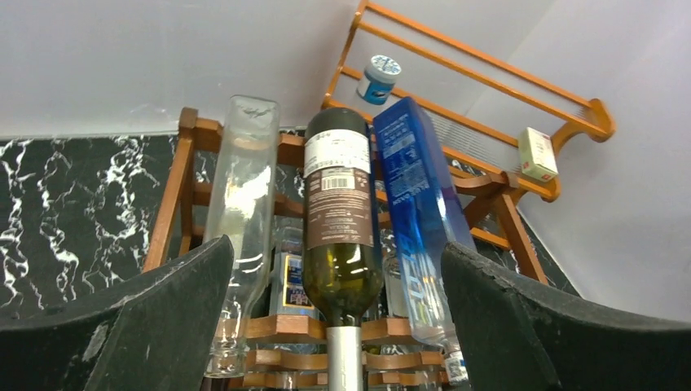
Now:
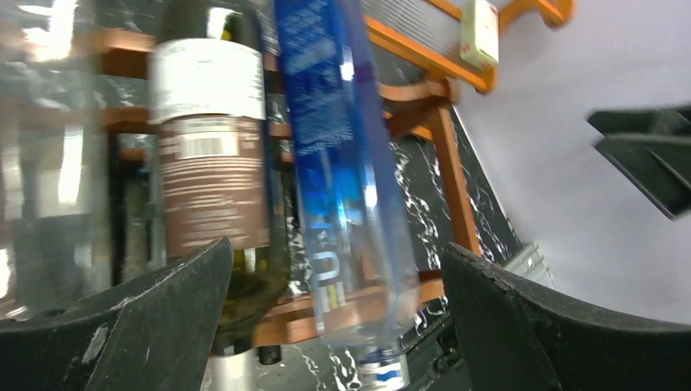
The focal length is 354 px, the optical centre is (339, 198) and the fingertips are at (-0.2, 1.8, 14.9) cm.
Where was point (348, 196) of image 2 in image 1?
[428, 237]
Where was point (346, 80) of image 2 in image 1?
[423, 153]
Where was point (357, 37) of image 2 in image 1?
[429, 133]
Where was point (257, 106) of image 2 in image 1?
[367, 165]
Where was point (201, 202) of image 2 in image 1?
[333, 213]
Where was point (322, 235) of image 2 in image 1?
[411, 263]
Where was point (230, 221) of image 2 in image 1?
[349, 225]
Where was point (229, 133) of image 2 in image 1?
[350, 176]
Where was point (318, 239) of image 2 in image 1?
[409, 266]
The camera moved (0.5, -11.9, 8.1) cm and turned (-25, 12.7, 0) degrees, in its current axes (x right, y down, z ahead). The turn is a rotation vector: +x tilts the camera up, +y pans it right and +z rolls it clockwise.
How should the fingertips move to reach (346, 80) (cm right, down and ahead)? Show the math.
Match in image 1: (423, 153)
Lens distortion: small
Without the rotation = (423, 153) rotated by (25, -12.7, 0) degrees = (349, -22)
Disparity in y = -22 - 80 = -102 px
Pixels from centre = -22 - 198 = -220 px
Depth = (focal length * move down - pixels from centre * move ahead) / disparity = (354 * (-11.9) - (-220) * 8.1) / (-102) = (-4212.6 - (-1782)) / (-102) = -2430.6 / (-102) = 23.8 cm
Right of the camera = (x - centre x) * depth / focal length = (346 - 339) * 23.8 / 354 = 0.5 cm
Down from the camera = (y - centre y) * depth / focal length = (80 - 198) * 23.8 / 354 = -7.9 cm
From the fingertips = (right, down, depth) - fingertips = (0.5, -7.9, 23.8) - (-0.2, 1.8, 14.9) = (0.7, -9.7, 8.9) cm
Between the fingers? no
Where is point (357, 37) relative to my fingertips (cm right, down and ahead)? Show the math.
Match in image 1: (429, 133)
Lens distortion: small
Without the rotation = (429, 133) rotated by (25, -12.7, 0) degrees = (357, -48)
Disparity in y = -48 - 37 = -85 px
Pixels from centre = -48 - 198 = -246 px
Depth = (focal length * move down - pixels from centre * move ahead) / disparity = (354 * (-11.9) - (-246) * 8.1) / (-85) = (-4212.6 - (-1992.6)) / (-85) = -2220 / (-85) = 26.1 cm
Right of the camera = (x - centre x) * depth / focal length = (357 - 339) * 26.1 / 354 = 1.3 cm
Down from the camera = (y - centre y) * depth / focal length = (37 - 198) * 26.1 / 354 = -11.9 cm
From the fingertips = (right, down, depth) - fingertips = (1.3, -11.9, 26.1) - (-0.2, 1.8, 14.9) = (1.5, -13.7, 11.2) cm
Between the fingers? no
